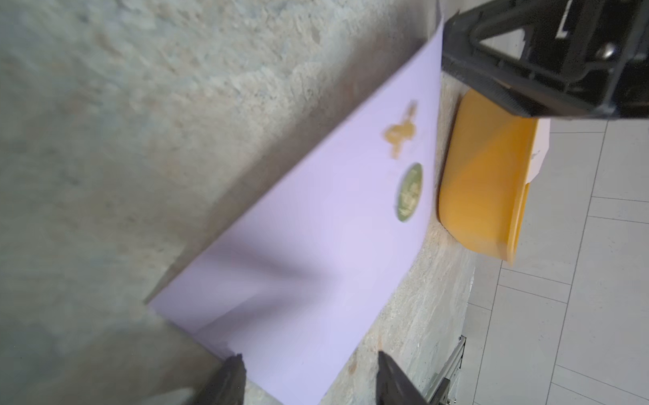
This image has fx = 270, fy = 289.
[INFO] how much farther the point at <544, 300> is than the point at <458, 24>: 440 mm
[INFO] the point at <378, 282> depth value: 153 mm
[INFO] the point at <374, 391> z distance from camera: 190 mm
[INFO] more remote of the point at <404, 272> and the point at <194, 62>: The point at <404, 272>
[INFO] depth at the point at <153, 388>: 64 mm
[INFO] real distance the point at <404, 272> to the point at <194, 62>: 171 mm
